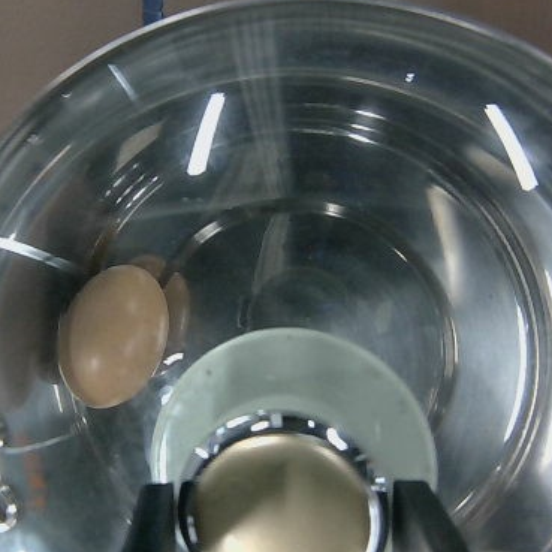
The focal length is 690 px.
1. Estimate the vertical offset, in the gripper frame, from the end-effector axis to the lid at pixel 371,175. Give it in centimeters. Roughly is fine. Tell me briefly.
Move the gripper 8 centimeters up.
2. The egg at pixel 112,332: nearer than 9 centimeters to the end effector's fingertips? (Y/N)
N
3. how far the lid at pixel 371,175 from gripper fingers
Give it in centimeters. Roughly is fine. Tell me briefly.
About 15 centimeters from the lid at pixel 371,175.
